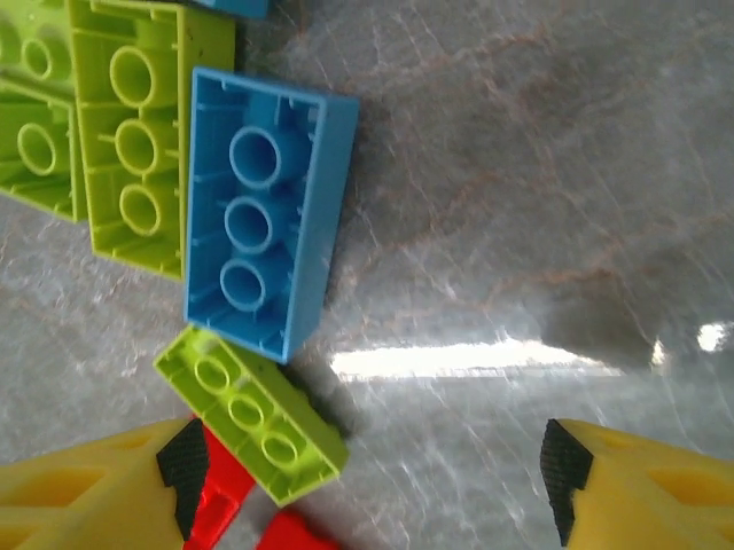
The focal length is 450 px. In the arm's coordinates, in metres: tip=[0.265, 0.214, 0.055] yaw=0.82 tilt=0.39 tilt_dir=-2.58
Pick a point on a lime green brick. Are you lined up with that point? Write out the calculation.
Lime green brick: at (41, 177)
Spot straight below the gripper: (423, 352)
Gap right in the picture ≈ -0.111 m
Gap up in the picture ≈ 0.047 m
Picture right, in the arm's axes = (cos(yaw), sin(yaw)) = (cos(0.82), sin(0.82)) = (0.682, 0.731)
Picture up, in the arm's axes = (-sin(yaw), cos(yaw)) = (-0.731, 0.682)
Move = gap right · picture right + gap up · picture up = -0.111 · (0.682, 0.731) + 0.047 · (-0.731, 0.682) = (-0.110, -0.049) m
New position = tip + move = (0.265, 0.214) + (-0.110, -0.049) = (0.155, 0.165) m
Length of the move = √((-0.110)² + (-0.049)²) = 0.120 m
Lined up (within 0.02 m)? 0.120 ≥ 0.02, so no
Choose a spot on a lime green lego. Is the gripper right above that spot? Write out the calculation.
Lime green lego: at (235, 389)
Spot straight below the gripper: (423, 352)
Gap right in the picture ≈ -0.058 m
Gap up in the picture ≈ -0.019 m
Picture right, in the arm's axes = (cos(yaw), sin(yaw)) = (cos(0.82), sin(0.82)) = (0.682, 0.731)
Picture up, in the arm's axes = (-sin(yaw), cos(yaw)) = (-0.731, 0.682)
Move = gap right · picture right + gap up · picture up = -0.058 · (0.682, 0.731) + (-0.019) · (-0.731, 0.682) = (-0.026, -0.055) m
New position = tip + move = (0.265, 0.214) + (-0.026, -0.055) = (0.239, 0.159) m
Length of the move = √((-0.026)² + (-0.055)²) = 0.061 m
Lined up (within 0.02 m)? 0.061 ≥ 0.02, so no
